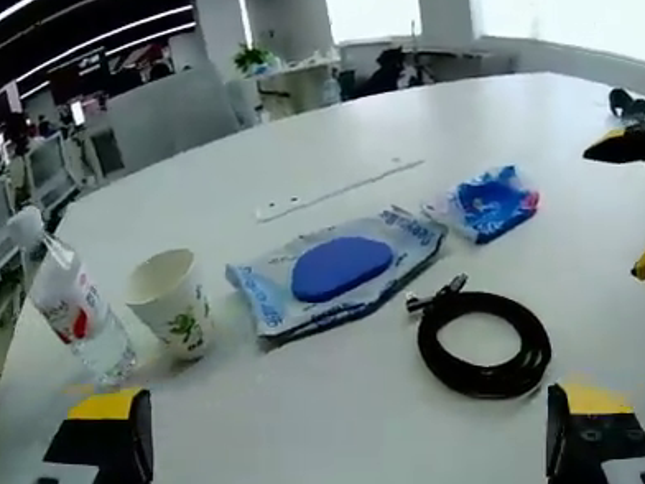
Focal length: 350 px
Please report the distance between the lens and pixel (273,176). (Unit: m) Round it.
0.6

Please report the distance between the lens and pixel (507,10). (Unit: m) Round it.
1.9

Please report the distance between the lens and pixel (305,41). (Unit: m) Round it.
4.6

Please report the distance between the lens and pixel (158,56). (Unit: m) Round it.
5.1

